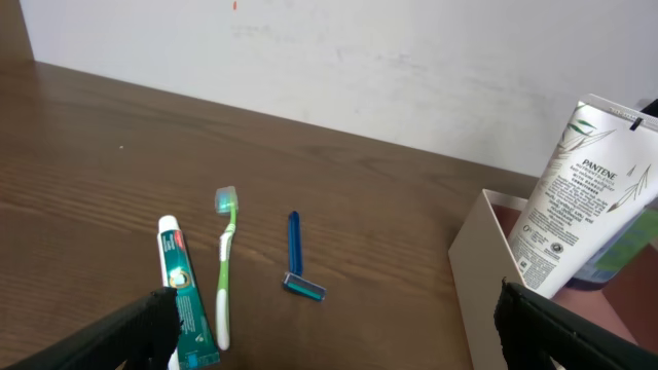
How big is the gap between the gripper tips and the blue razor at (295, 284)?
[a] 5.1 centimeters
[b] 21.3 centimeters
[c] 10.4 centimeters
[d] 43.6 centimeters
b
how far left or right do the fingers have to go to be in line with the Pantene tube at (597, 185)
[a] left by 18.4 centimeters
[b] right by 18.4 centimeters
b
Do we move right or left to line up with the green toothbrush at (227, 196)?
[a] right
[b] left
b
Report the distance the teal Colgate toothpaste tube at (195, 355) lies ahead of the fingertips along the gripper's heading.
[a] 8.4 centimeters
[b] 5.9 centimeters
a
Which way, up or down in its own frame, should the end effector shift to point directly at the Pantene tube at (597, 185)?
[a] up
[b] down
b
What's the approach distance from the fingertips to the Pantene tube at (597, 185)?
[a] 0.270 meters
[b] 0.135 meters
b
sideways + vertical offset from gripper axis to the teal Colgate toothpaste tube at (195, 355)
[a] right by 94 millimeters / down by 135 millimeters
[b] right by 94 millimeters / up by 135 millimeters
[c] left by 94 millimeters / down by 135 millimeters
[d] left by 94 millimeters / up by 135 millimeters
c
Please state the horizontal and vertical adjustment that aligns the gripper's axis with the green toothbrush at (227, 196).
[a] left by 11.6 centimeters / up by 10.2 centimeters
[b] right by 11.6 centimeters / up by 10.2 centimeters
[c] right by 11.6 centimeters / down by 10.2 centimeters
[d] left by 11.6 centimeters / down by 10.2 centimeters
d
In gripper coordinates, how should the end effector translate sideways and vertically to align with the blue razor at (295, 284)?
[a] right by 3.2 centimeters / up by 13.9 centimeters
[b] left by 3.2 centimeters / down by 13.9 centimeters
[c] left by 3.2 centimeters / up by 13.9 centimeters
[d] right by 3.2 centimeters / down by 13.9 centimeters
b
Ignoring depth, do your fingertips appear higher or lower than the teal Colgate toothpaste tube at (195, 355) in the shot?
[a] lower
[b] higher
b
